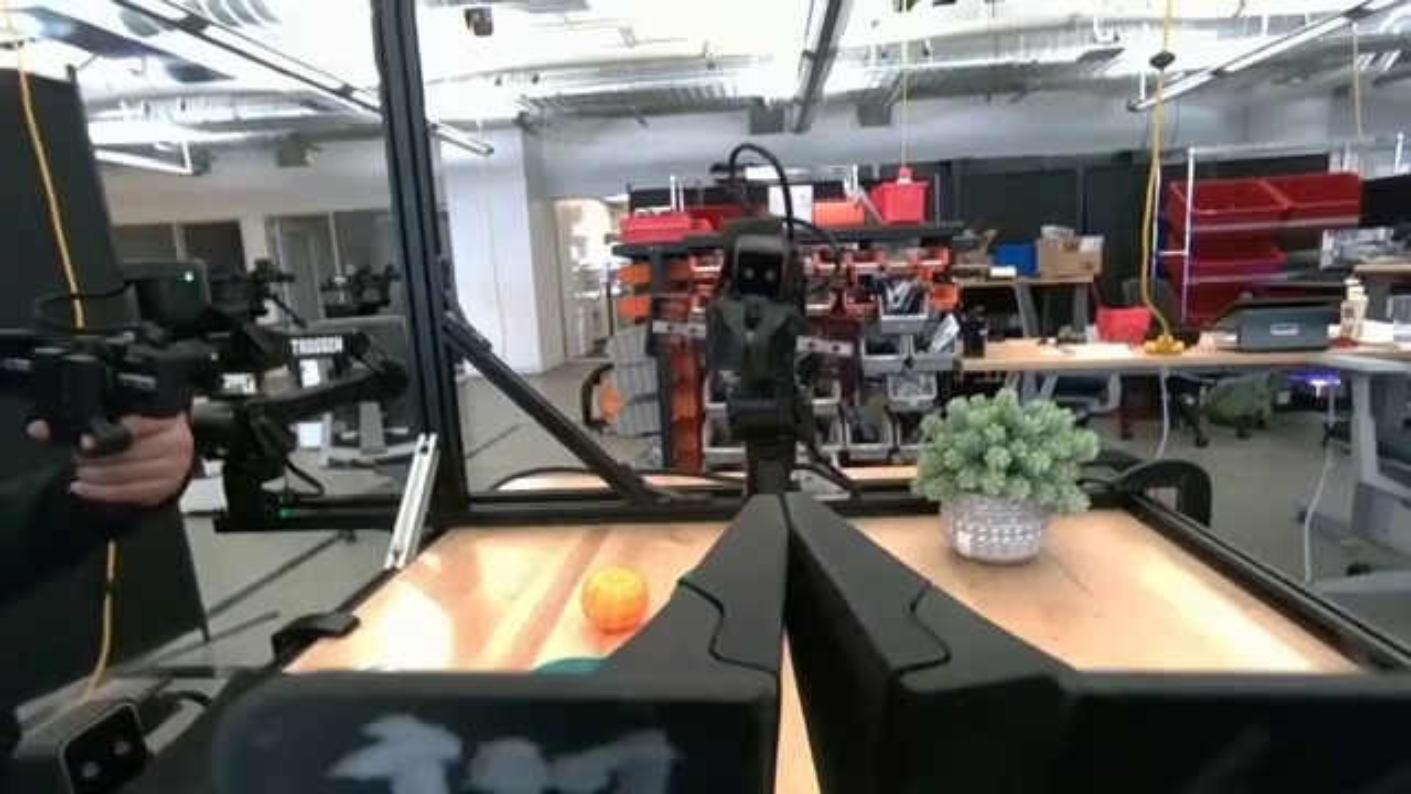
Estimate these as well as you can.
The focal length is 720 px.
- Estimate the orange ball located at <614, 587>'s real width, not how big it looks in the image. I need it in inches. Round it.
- 2in
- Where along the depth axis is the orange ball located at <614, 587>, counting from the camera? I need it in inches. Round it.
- 21in
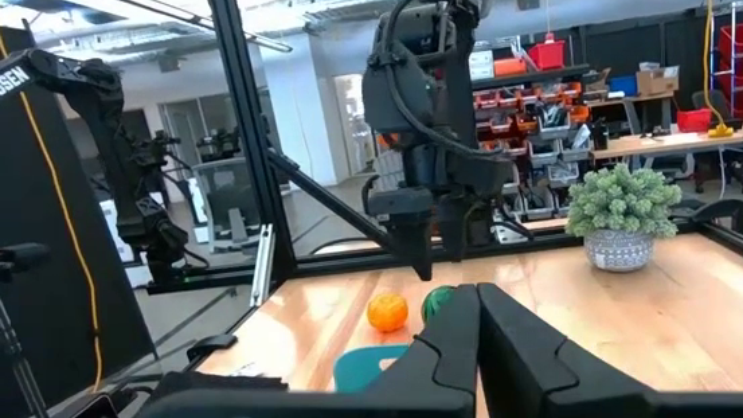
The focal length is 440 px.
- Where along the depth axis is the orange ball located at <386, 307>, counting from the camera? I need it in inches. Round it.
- 21in
